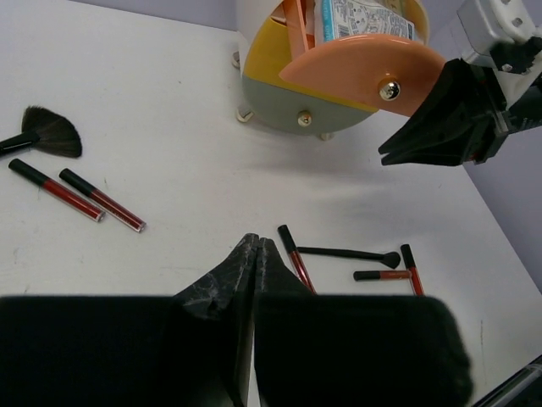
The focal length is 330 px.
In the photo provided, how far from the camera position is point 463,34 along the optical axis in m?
0.231

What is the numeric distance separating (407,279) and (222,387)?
0.497 meters

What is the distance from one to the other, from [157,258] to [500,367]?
528 millimetres

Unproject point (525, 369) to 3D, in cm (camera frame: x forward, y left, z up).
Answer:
(52.2, -40.3, -25.7)

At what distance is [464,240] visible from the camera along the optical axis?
2.020 ft

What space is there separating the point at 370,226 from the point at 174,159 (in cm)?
31.3

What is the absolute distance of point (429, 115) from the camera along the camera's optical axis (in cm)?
31.4

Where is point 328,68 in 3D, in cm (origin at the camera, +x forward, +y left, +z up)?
(31.9, -5.5, 13.3)

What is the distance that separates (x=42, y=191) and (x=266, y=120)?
300 mm

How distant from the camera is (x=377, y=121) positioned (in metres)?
0.680

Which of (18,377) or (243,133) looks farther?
(243,133)

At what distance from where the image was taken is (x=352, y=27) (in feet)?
1.083

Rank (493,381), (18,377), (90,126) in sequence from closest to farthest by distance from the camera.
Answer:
(18,377) → (90,126) → (493,381)

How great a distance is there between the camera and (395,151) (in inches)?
13.85

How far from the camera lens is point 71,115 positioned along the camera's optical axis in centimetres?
39.7

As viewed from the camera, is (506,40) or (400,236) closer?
(506,40)

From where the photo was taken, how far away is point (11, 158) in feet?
1.133
